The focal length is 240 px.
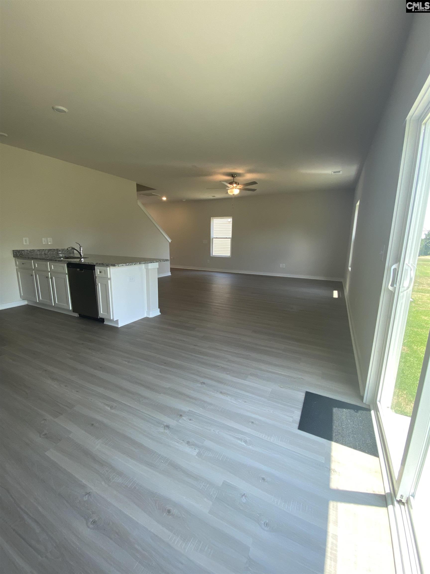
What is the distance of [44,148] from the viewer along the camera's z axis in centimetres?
413

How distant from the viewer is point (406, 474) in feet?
3.88

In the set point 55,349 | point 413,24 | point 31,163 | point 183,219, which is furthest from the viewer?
point 183,219

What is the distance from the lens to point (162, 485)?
1.33m

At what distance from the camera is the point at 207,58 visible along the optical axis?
6.65ft

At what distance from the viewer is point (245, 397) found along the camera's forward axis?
207 centimetres

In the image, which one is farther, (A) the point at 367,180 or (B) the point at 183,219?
(B) the point at 183,219

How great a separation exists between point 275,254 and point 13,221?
7.16 metres

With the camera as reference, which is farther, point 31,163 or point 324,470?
point 31,163

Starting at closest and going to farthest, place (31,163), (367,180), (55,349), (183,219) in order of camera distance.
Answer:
(55,349) → (367,180) → (31,163) → (183,219)

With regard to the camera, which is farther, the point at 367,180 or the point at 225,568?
the point at 367,180

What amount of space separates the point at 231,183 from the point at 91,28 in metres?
4.24

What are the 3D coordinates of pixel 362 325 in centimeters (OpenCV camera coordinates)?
(157, 41, 256)

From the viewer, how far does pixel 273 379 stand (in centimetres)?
234

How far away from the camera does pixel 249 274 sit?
29.2 ft

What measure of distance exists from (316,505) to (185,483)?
692mm

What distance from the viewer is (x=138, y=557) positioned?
1.03 m

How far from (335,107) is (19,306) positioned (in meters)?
5.83

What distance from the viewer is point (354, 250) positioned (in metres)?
4.62

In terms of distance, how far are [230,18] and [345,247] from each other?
23.4 feet

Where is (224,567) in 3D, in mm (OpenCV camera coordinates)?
(38, 1160, 998)

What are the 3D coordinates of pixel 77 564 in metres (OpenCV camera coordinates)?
(-0.58, 1.16, 1.01)

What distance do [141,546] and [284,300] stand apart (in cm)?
467
